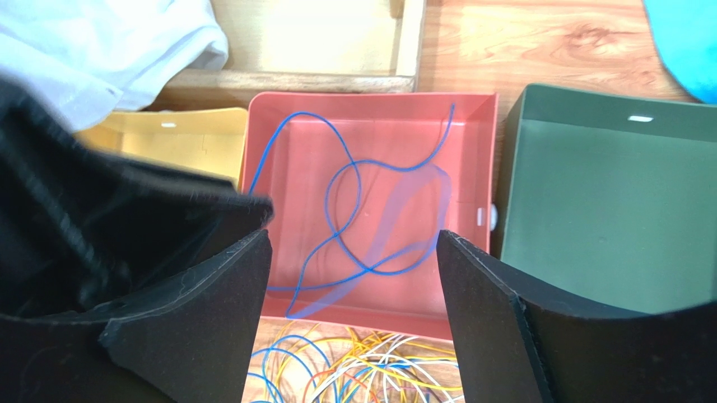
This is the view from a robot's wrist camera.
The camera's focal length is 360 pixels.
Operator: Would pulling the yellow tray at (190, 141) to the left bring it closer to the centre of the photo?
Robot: no
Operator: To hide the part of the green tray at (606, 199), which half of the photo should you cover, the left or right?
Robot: right
